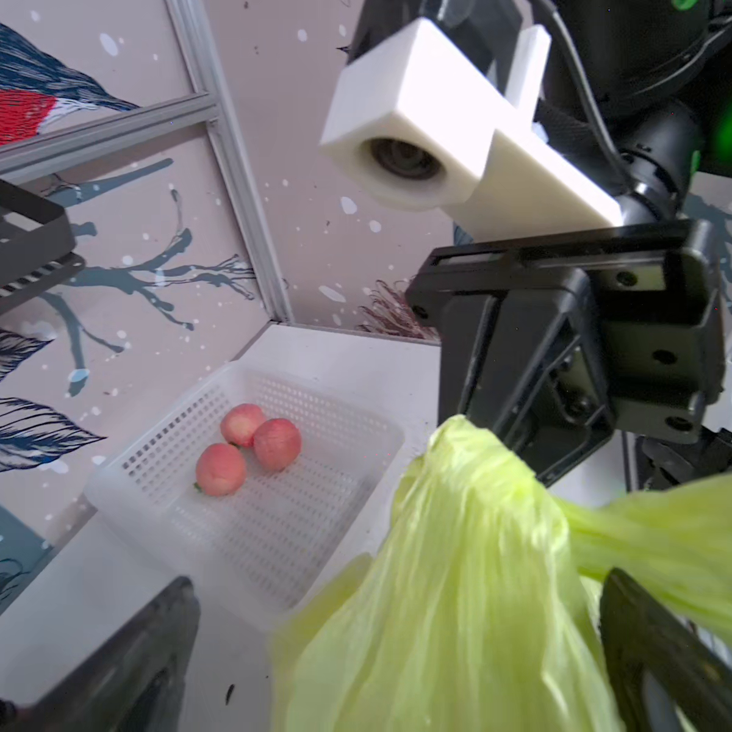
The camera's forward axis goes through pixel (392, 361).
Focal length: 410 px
Prompt: How is the peach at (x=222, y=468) positioned relative to the camera? Give its x, y, z in cm, where the axes are x right, y up, z backward.
Response: (-22.9, -14.0, -55.4)

